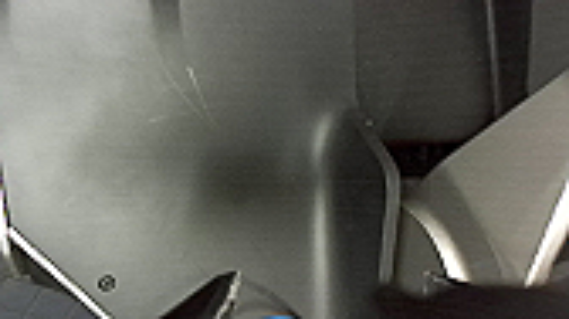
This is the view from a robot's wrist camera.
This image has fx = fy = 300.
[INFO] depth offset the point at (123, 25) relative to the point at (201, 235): -3.0 centimeters
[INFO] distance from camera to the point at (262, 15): 19.9 centimeters
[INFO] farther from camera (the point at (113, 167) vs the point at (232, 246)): The point at (232, 246)
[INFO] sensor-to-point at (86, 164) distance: 17.2 centimeters
